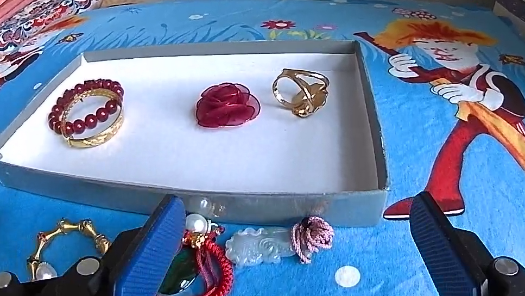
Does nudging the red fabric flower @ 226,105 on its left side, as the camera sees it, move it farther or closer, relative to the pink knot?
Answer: closer
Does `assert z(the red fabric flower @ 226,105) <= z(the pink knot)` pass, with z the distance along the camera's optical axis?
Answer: no
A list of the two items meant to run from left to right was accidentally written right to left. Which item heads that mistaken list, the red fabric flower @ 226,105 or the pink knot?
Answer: the pink knot
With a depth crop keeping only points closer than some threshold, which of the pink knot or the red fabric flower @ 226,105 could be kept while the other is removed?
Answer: the pink knot
